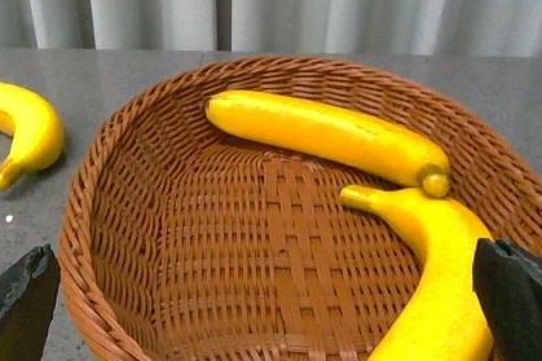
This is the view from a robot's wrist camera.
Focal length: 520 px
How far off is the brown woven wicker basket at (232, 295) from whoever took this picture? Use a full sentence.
The distance between the lens and the brown woven wicker basket at (232, 295) is 0.285m.
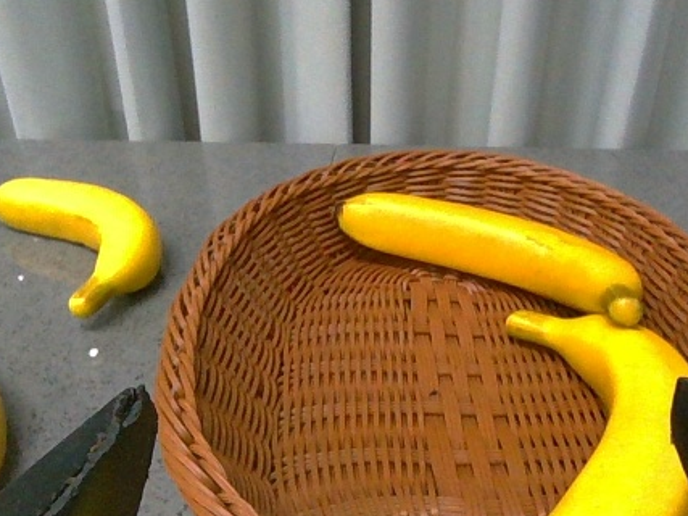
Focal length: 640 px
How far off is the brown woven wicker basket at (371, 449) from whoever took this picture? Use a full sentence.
The distance between the lens and the brown woven wicker basket at (371, 449) is 0.286m.
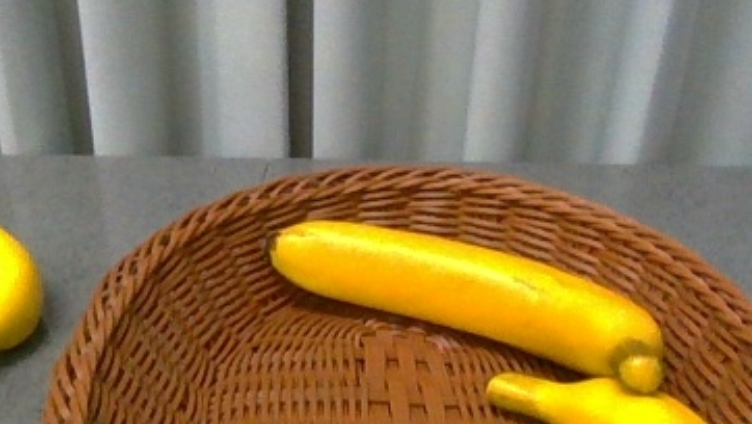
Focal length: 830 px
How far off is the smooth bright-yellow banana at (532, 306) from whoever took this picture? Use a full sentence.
The distance between the lens and the smooth bright-yellow banana at (532, 306) is 0.358m.
